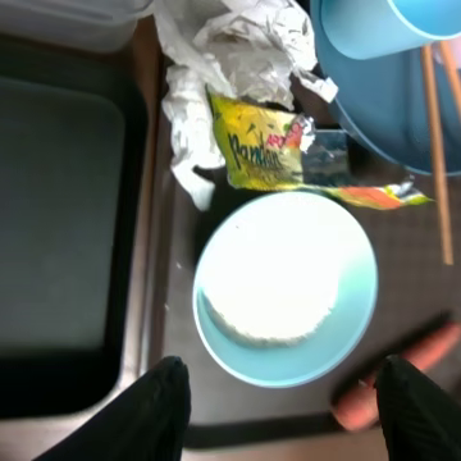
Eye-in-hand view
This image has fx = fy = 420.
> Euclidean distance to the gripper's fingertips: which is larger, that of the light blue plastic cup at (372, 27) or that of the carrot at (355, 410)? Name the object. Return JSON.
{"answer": "carrot"}
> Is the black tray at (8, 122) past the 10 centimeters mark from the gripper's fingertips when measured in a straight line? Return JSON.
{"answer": true}
